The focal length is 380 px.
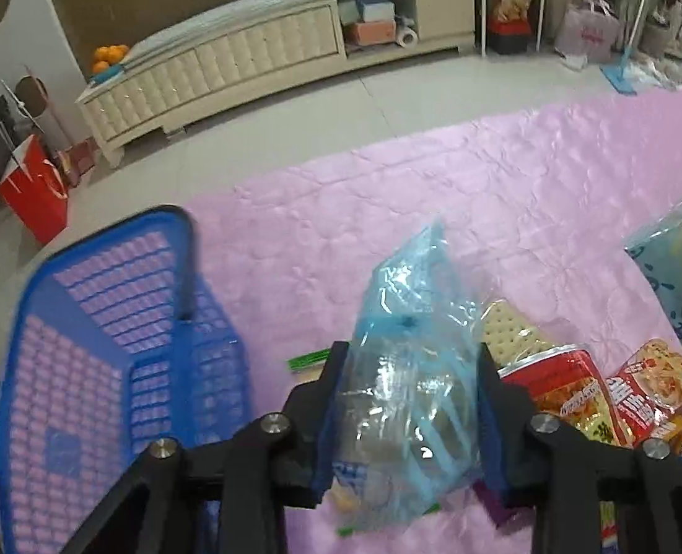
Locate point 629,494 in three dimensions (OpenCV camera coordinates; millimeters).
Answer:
(56, 47, 51)

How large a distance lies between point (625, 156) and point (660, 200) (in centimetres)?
7.2

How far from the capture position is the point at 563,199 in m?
0.307

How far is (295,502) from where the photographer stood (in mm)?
70

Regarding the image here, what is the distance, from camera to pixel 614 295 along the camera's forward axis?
0.242m

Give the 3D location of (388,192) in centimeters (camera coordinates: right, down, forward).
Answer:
(4.4, -8.0, 35.6)

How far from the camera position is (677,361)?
0.634 ft

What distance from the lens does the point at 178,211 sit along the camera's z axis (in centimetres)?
21.3

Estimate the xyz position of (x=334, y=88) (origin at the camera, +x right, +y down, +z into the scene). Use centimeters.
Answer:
(-4.8, -72.6, 135.3)

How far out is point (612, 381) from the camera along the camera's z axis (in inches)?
8.09

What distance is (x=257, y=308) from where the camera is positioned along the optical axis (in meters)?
0.311

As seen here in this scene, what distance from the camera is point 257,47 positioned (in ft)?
3.955

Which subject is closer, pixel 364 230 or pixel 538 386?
pixel 538 386

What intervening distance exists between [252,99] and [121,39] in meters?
0.774

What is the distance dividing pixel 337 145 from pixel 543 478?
1166 mm

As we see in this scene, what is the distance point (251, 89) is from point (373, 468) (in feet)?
4.924

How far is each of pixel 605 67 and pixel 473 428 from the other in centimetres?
178.8

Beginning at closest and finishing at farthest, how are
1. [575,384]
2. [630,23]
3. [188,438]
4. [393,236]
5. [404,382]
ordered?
1. [404,382]
2. [188,438]
3. [575,384]
4. [393,236]
5. [630,23]

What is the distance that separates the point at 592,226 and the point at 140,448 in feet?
1.402

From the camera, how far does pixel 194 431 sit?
13.4 centimetres

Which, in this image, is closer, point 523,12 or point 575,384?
point 575,384

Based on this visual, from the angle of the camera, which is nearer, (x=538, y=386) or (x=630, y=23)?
(x=538, y=386)

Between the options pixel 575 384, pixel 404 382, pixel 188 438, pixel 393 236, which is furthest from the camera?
pixel 393 236
